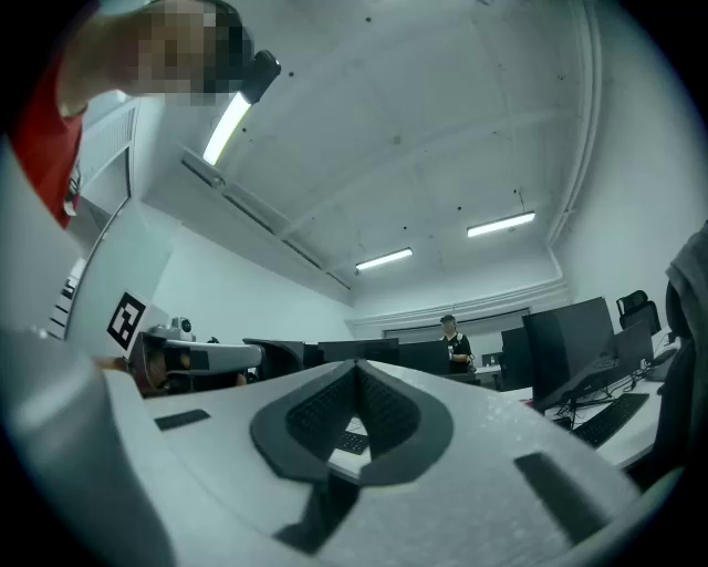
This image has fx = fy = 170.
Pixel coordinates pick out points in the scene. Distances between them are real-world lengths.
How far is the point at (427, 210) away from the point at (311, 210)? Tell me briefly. Close to 2.05 meters.
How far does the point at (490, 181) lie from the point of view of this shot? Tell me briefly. Estimated at 1.97 meters.
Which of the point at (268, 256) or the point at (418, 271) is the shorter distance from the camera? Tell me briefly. Looks like the point at (268, 256).
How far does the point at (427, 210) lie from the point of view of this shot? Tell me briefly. It's about 2.73 meters away.
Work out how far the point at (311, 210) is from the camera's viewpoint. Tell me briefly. The camera is 2.70 meters from the point at (311, 210).
